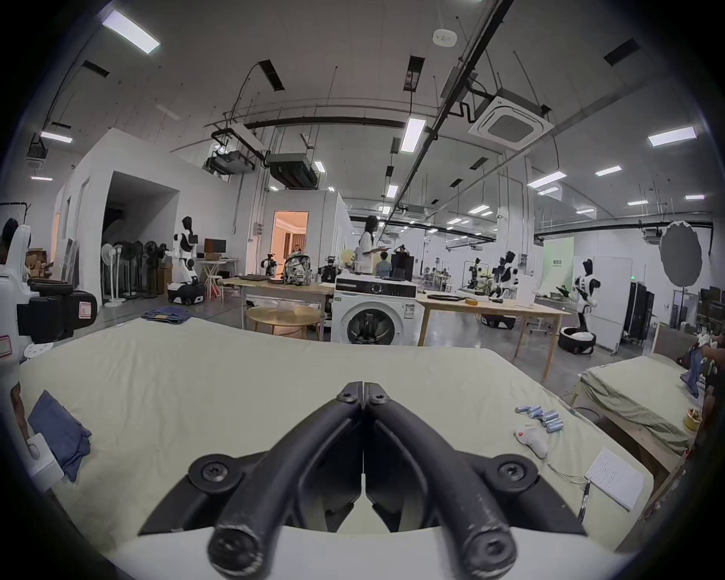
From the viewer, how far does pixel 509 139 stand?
2312 millimetres

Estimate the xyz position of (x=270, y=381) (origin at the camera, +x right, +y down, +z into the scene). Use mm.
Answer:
(-293, 292, 604)

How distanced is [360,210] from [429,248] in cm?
304.8

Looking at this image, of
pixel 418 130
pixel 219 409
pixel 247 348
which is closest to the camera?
pixel 219 409

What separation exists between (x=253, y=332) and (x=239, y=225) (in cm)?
568.8

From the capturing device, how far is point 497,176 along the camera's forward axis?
572.1cm

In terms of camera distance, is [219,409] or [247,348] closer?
[219,409]

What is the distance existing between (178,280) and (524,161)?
9.646 m

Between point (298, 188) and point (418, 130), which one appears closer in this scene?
point (418, 130)

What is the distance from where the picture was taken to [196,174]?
12.074ft

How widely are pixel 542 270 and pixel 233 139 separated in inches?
331.35

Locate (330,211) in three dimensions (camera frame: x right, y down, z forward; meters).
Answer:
(-0.949, -2.368, 6.147)

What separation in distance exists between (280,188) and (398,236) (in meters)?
4.399

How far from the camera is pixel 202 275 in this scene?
3.797m

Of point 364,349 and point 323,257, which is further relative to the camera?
point 323,257

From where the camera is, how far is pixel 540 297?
3.543 metres

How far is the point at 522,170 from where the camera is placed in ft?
15.950

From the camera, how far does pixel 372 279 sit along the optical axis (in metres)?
1.503

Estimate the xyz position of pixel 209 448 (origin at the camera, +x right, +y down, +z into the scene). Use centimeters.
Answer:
(-32.1, 33.2, 29.1)

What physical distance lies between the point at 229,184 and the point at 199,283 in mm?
3716

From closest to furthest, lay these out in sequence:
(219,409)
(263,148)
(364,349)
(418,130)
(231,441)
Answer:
(231,441) < (219,409) < (364,349) < (418,130) < (263,148)

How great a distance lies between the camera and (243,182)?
521.0 centimetres

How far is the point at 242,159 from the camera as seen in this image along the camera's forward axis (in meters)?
4.446
